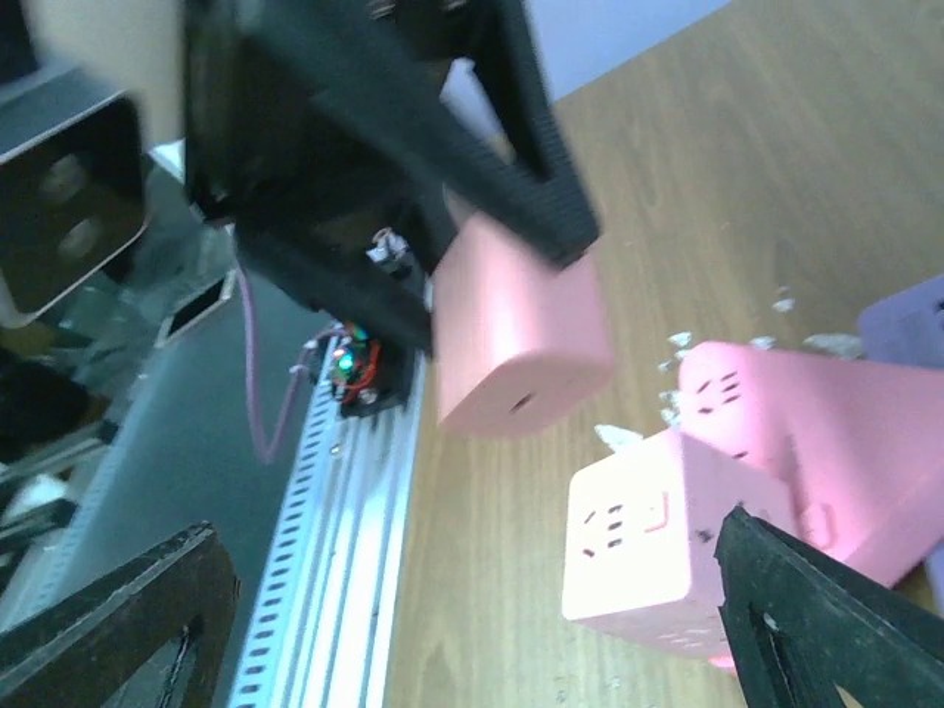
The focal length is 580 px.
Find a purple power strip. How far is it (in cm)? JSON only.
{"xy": [903, 328], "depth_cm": 24.1}
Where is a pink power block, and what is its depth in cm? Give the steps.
Location: (646, 509)
Endpoints: (619, 634), (713, 447)
Size in pixels = √((713 − 619)² + (634 − 447)²) = 209 px
True size ≈ 7.3 cm
Depth = focal length × true size / size in pixels = 580 × 7.3 / 209 = 20.3 cm
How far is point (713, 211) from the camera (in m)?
0.391
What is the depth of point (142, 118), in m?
0.128
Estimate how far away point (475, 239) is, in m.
0.126
